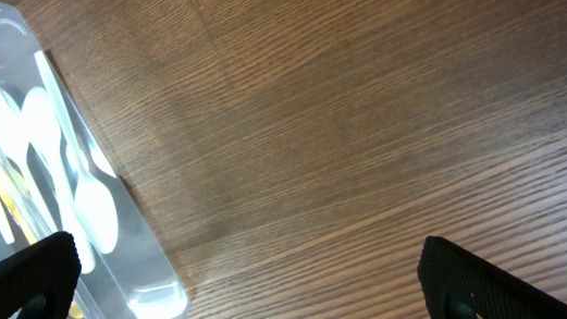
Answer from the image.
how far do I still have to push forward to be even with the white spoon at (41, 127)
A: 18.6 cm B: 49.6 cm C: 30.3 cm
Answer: A
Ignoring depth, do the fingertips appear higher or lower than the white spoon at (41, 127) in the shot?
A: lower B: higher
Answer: A
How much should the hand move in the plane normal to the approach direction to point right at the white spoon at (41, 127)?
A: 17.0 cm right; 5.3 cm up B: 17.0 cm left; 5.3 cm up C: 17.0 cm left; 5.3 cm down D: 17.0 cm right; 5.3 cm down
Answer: C
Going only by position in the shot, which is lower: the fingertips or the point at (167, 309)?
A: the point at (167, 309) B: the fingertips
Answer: A
